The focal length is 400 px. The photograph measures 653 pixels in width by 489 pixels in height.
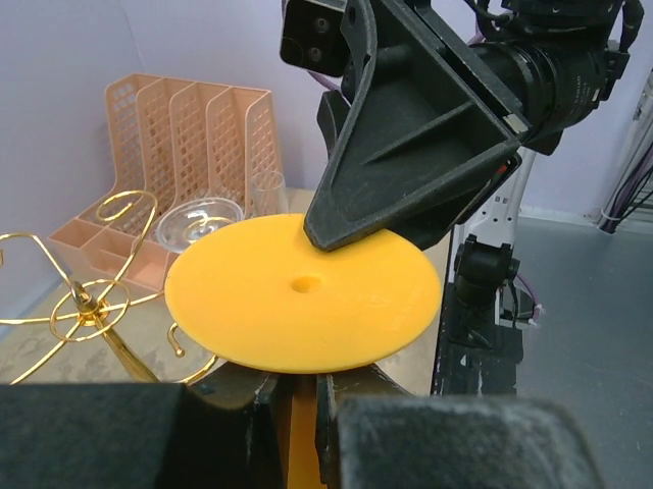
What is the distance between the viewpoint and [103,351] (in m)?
0.639

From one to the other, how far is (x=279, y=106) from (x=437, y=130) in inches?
31.10

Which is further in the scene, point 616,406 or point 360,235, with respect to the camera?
point 616,406

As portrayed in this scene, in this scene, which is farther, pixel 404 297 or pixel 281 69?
pixel 281 69

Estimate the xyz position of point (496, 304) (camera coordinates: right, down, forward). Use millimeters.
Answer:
(272, 93, 653)

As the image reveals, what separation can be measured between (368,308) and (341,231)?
1.19 inches

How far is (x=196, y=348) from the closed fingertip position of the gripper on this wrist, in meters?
0.551

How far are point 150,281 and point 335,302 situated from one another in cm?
69.8

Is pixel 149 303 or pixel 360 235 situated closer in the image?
pixel 360 235

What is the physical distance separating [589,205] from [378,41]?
0.823m

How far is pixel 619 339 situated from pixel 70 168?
102.4cm

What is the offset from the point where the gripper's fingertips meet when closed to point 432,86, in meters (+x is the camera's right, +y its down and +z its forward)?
(0.048, -0.089, 0.007)

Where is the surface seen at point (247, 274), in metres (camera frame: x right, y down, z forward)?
(-0.023, 0.007, 0.109)

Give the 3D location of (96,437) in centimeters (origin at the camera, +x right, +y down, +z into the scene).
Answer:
(-1.9, 1.5, 3.2)

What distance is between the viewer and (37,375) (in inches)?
24.11

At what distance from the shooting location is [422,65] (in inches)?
6.13

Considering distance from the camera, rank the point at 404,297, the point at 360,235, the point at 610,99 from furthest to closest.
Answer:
1. the point at 610,99
2. the point at 360,235
3. the point at 404,297

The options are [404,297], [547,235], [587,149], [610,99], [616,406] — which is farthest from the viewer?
[547,235]

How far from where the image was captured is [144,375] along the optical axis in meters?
0.332

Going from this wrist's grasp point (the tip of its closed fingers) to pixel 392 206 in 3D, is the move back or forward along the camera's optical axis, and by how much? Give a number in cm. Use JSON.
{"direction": "back", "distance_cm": 1.8}

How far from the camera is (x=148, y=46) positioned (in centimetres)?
86.3

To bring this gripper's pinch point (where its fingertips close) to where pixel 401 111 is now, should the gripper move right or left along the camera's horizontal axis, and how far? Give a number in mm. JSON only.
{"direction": "right", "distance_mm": 35}

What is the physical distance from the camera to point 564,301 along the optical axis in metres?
0.678

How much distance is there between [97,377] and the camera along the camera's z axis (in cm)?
60.5

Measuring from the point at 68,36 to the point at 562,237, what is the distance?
1.022m

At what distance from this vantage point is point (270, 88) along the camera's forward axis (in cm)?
84.7

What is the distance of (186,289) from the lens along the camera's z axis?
0.101 metres
